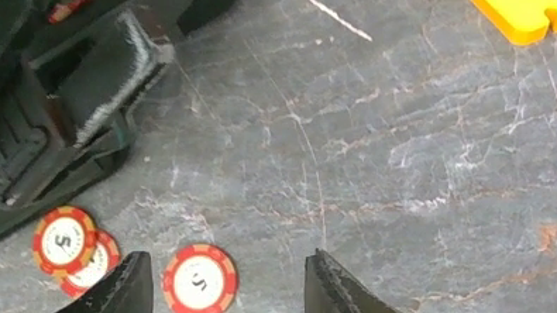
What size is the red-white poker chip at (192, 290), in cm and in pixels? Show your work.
Actual size ≈ 4.0 cm
Edges: (173, 310), (228, 255)
Apparent size = √((228 − 173)² + (310 − 255)²) = 78 px
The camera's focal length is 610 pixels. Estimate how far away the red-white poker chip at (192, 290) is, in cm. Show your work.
Distance = focal length × actual size / apparent size = 610 × 4.0 / 78 = 31.3 cm
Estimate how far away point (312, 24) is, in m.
0.34
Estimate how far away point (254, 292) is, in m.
0.31
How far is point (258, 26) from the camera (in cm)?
34.5
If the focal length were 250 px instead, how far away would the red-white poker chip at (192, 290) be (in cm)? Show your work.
Distance = focal length × actual size / apparent size = 250 × 4.0 / 78 = 12.8 cm
